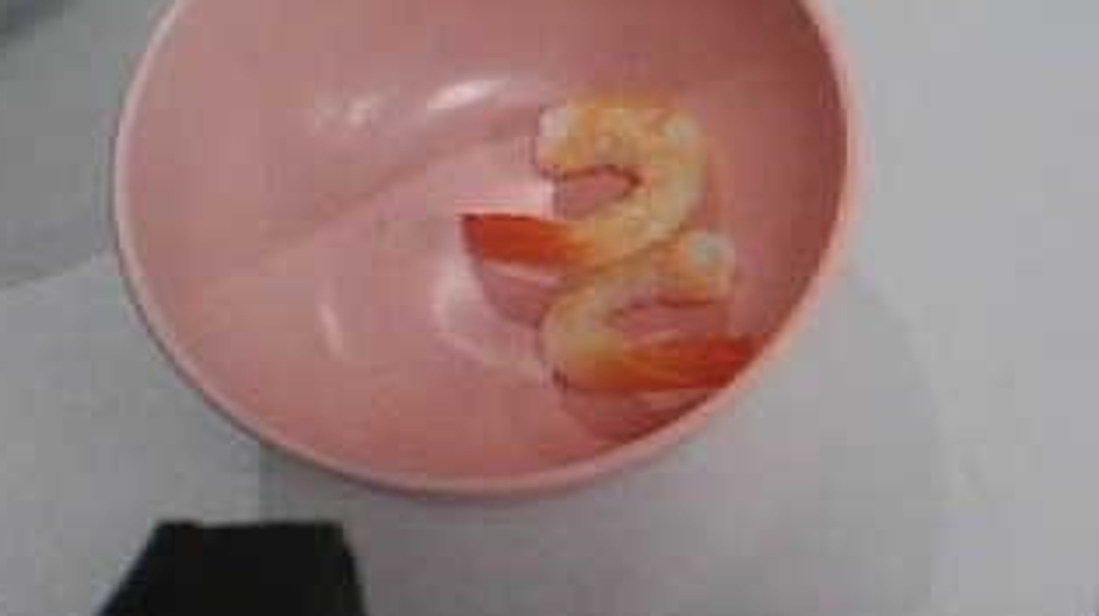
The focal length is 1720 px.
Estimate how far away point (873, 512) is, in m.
0.344
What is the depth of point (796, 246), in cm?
33.1
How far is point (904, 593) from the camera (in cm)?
33.6
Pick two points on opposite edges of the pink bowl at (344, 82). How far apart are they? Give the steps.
Real size ≈ 13.4 cm
Edge pixels: (113, 169), (852, 169)
Size in pixels = 852 − 113 = 739 px
